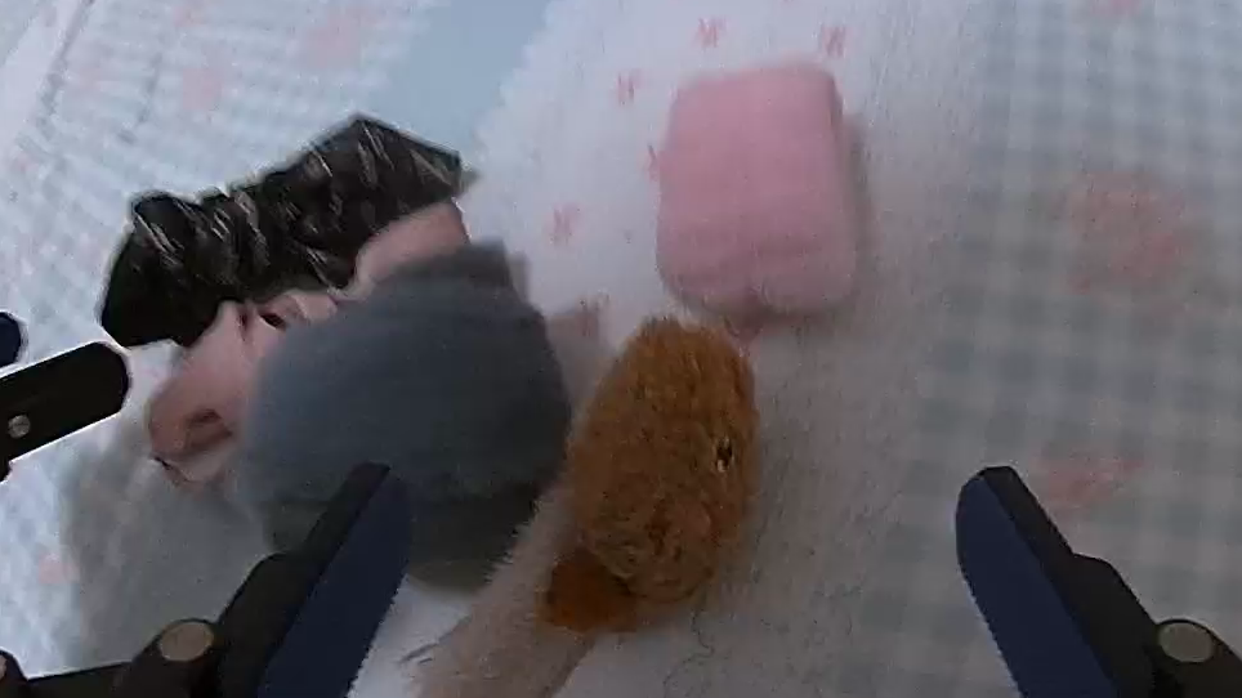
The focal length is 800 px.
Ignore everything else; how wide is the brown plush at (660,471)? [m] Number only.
0.042
